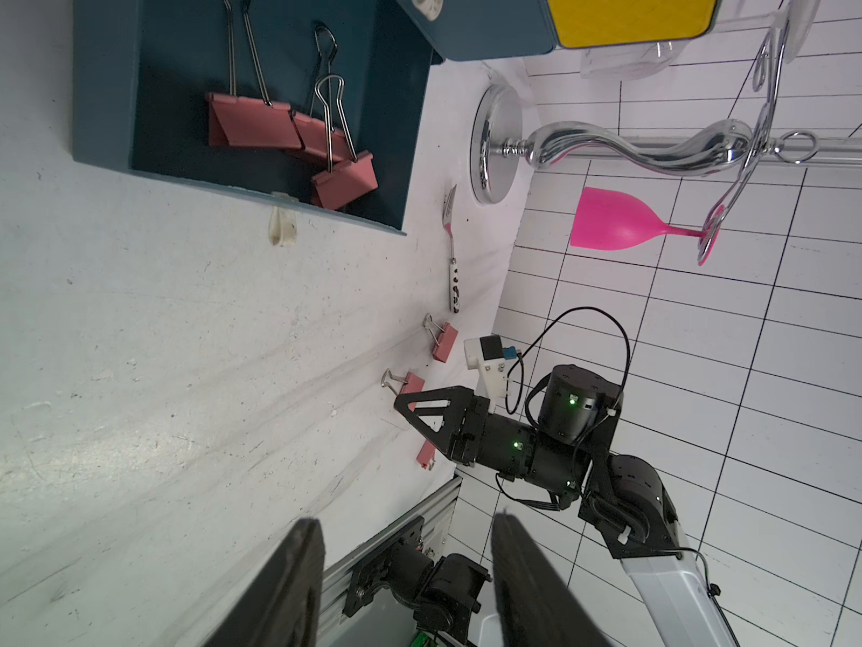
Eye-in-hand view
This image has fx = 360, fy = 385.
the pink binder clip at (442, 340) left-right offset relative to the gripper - Right: 6.7 cm
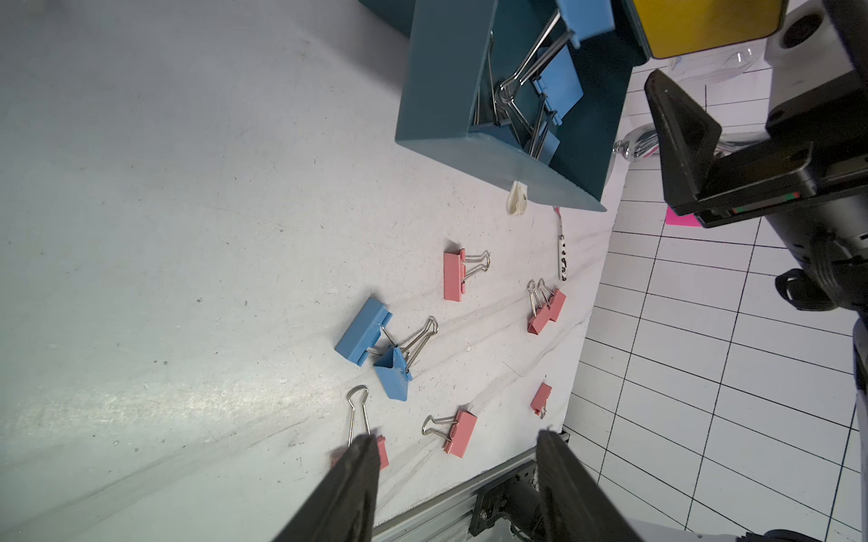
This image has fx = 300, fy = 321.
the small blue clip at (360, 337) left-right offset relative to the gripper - Left: 7.4 cm
